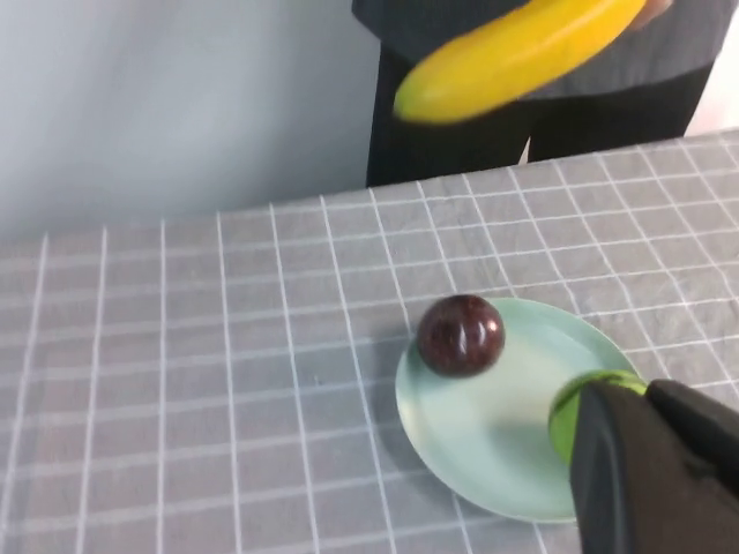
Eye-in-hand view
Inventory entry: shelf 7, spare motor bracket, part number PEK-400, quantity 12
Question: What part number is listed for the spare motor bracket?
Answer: PEK-400

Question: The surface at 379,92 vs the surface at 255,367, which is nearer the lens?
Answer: surface at 255,367

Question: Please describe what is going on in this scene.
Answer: A pale green round plate sits on a grey surface with a white grid pattern, with a dark red, round fruit-like item and a bright green object on it. A yellow banana is held above the far side of the surface, and dark gripper parts reach in from the lower right.

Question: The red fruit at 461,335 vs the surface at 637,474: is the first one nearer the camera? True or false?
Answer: false

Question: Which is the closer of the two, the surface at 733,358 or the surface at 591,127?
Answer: surface at 733,358

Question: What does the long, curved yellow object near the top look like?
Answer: It looks like a banana, possibly a toy one.

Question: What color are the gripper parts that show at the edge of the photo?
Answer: The gripper parts are dark grey or black.

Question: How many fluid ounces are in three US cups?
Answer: Three US cups hold 24 US fluid ounces.

